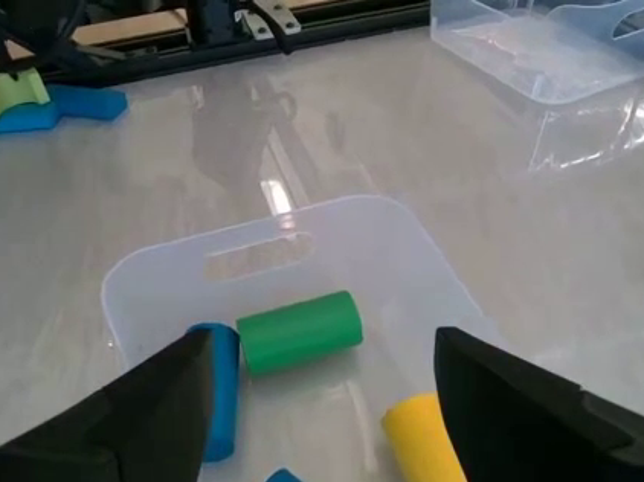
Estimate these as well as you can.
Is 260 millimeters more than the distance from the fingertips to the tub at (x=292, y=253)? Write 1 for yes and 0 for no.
1
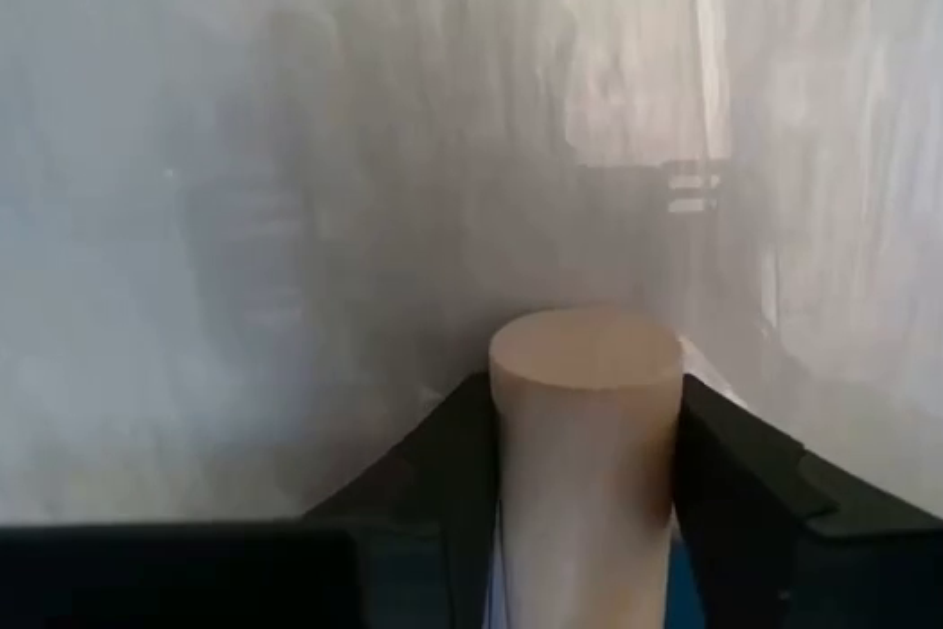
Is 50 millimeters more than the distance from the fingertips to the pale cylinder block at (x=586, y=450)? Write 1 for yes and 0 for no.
1
